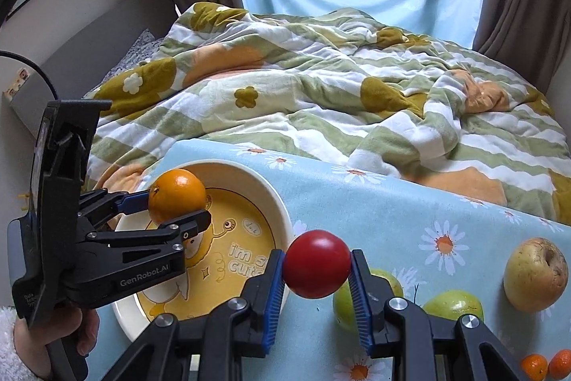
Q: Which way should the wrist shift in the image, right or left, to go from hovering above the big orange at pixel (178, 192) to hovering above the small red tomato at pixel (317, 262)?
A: right
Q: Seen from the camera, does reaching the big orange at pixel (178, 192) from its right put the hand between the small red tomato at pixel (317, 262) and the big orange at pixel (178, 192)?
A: yes
